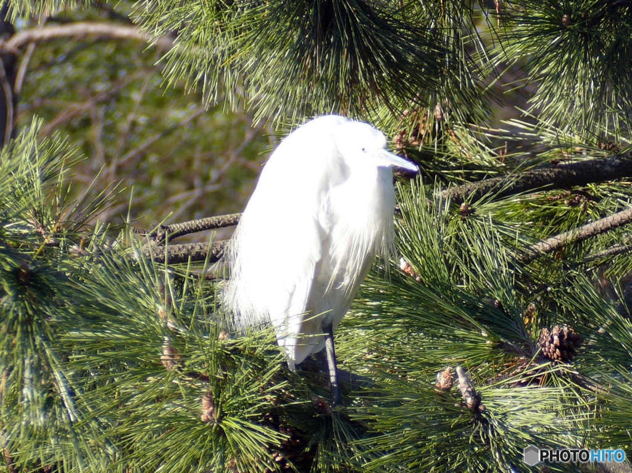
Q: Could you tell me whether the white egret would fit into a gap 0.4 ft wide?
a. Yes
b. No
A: b.
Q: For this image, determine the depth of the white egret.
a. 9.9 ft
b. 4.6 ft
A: b.
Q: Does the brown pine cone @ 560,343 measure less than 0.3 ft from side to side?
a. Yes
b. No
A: a.
